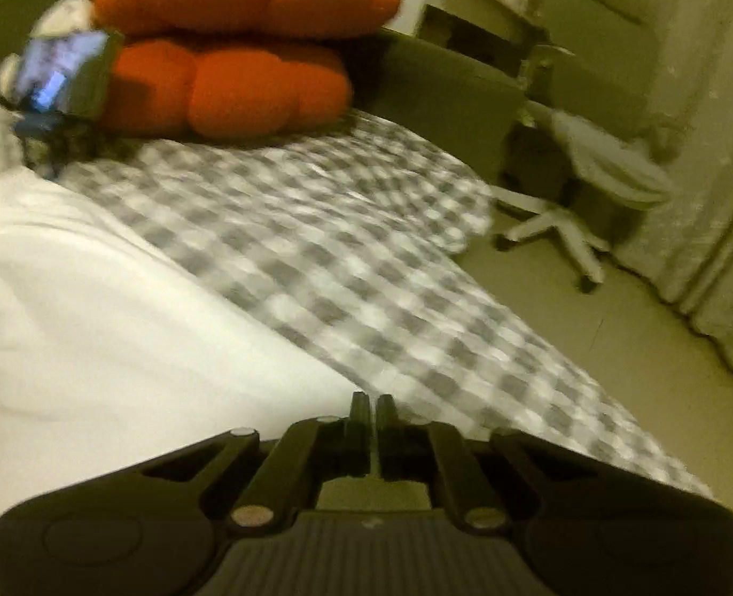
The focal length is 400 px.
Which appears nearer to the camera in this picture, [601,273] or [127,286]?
[127,286]

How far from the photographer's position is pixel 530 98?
3.676 feet

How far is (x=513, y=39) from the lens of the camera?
1.095 metres

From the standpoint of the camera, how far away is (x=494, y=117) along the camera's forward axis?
1.548 ft

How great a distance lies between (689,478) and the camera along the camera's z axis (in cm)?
18.1

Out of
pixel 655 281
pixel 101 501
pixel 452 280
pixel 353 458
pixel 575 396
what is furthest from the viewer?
pixel 655 281

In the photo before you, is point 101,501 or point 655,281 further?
point 655,281

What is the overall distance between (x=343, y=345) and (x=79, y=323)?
0.420ft

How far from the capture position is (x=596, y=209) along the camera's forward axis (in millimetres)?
1303

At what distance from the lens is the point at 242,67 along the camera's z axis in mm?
321

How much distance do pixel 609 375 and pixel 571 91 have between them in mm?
896

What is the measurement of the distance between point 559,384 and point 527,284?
0.906 metres

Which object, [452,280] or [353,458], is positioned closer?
[353,458]

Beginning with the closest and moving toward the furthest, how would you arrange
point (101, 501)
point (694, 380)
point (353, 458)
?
point (101, 501), point (353, 458), point (694, 380)

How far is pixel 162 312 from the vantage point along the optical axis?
16.5 cm

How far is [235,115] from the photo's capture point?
0.328 meters

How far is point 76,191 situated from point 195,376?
8.36 inches

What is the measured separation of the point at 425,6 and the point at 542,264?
32.90 inches

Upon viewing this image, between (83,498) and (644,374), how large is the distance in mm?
1212

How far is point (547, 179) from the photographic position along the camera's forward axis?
134.1 cm

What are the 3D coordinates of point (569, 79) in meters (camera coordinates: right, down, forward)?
(0.657, -0.712, 1.025)

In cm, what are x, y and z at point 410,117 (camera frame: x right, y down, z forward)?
(5.4, -22.6, 45.9)

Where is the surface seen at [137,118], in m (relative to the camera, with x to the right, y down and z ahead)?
(-0.208, -0.164, 0.292)
